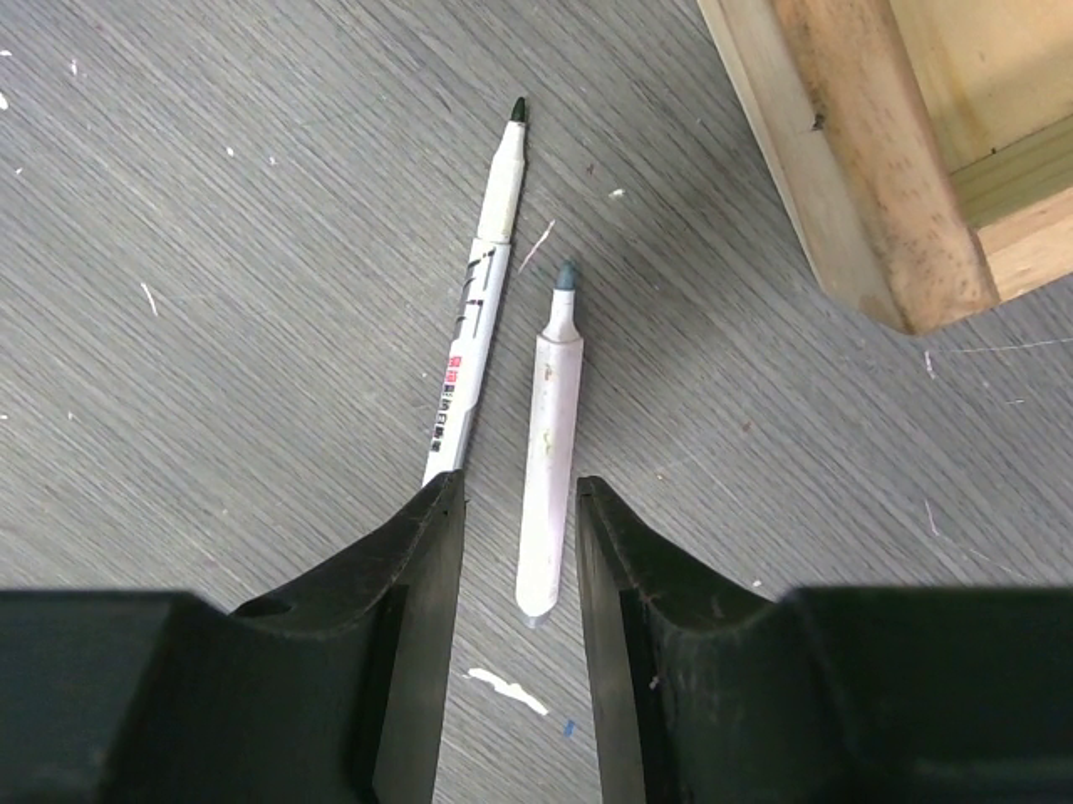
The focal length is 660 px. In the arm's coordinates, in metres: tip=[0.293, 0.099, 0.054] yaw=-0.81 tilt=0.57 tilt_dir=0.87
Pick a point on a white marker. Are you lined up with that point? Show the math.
White marker: at (557, 372)
Spot straight below the gripper: (529, 431)
Offset right in the image: about 0.007 m
Offset up in the image: about 0.018 m
Image right, in the arm's axes = (cos(yaw), sin(yaw)) = (cos(-0.81), sin(-0.81)) = (0.689, -0.724)
Image up, in the arm's axes = (-sin(yaw), cos(yaw)) = (0.724, 0.689)
Move = offset right * image right + offset up * image up = 0.007 * (0.689, -0.724) + 0.018 * (0.724, 0.689) = (0.018, 0.007) m
Goal = tip + move = (0.293, 0.099) + (0.018, 0.007) = (0.311, 0.106) m
Distance to move = sqrt(0.018^2 + 0.007^2) = 0.019 m
Lined up (within 0.02 m)? 0.019 < 0.02, so yes
